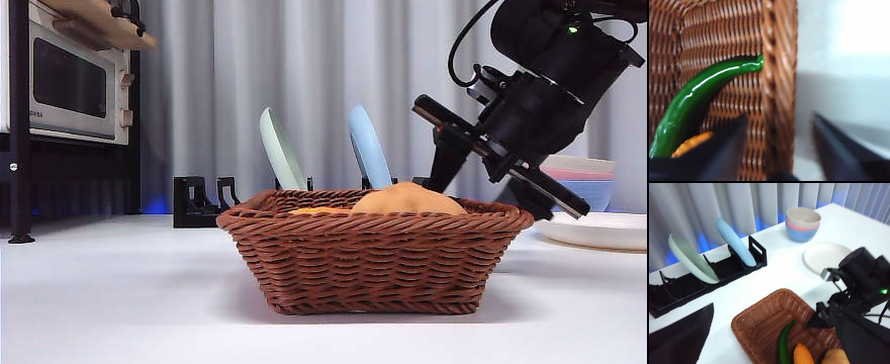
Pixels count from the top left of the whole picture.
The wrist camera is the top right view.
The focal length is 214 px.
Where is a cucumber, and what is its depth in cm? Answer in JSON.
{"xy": [695, 100], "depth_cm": 18.1}
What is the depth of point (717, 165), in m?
0.08
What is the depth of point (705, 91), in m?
0.18
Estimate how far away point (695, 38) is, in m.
0.22
